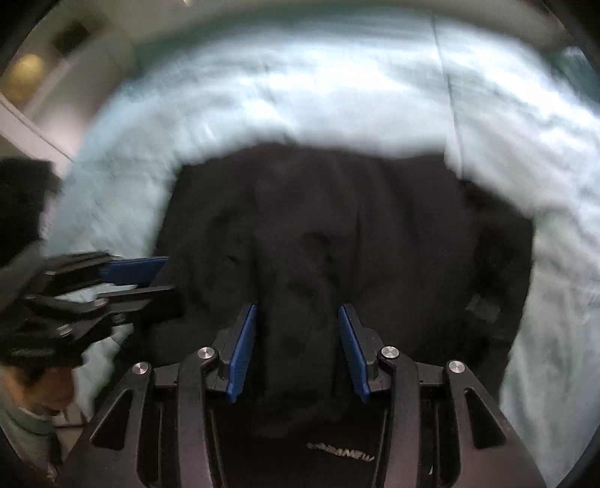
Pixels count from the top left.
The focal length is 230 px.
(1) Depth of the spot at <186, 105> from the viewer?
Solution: 39.7 cm
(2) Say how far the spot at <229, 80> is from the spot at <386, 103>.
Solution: 33.6 cm
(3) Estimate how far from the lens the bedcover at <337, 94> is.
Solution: 30.7 cm
